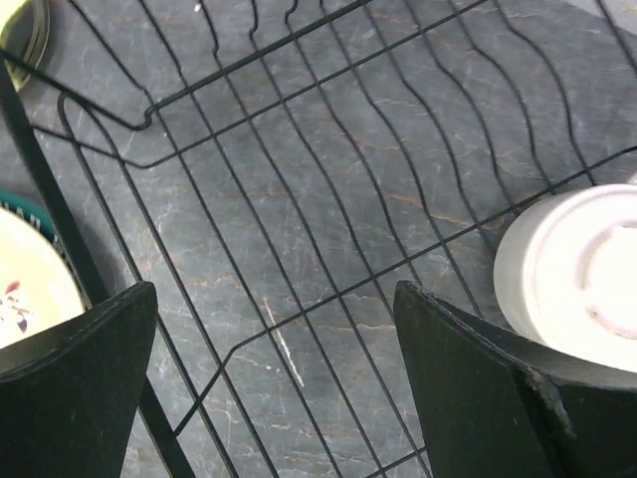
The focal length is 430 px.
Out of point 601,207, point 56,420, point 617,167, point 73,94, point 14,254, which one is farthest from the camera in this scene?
point 617,167

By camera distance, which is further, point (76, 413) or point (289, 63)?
point (289, 63)

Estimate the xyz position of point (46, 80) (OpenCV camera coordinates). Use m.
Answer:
(-0.201, -0.118, 0.299)

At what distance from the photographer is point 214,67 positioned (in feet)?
1.014

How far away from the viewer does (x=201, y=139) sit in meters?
0.306

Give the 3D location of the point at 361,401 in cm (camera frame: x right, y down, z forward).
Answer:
(3.0, 11.6, 31.0)

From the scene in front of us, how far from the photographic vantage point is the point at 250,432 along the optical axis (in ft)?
1.001

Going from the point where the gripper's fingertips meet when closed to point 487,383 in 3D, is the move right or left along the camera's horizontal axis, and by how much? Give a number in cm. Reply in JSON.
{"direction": "right", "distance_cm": 4.8}

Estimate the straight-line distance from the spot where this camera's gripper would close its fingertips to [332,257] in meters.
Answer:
0.164

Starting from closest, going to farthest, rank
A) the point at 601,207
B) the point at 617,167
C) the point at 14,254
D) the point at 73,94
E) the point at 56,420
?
the point at 56,420 → the point at 601,207 → the point at 14,254 → the point at 73,94 → the point at 617,167

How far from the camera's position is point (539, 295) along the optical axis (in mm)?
249

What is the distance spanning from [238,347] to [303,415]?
0.068 meters

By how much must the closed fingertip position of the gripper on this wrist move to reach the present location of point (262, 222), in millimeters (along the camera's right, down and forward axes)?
(-26, -29, 160)

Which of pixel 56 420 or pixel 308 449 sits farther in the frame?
pixel 308 449

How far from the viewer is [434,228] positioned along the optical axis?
31.5cm

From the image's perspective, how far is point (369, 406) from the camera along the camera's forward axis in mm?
310

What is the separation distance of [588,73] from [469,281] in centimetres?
17.2

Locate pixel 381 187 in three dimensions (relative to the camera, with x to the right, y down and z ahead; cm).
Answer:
(4.4, -3.7, 31.4)

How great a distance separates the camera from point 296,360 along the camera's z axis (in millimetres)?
308

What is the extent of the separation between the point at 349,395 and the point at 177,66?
270 millimetres

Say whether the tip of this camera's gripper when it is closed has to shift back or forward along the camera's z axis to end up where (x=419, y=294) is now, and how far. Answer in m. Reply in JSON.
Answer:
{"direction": "back", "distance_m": 0.020}

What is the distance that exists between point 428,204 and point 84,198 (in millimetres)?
250

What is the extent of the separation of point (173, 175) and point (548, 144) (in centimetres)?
27.1

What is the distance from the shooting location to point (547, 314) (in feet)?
0.816

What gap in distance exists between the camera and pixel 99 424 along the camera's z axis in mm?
96

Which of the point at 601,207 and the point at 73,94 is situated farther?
the point at 73,94

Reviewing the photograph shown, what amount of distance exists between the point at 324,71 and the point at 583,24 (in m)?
0.188
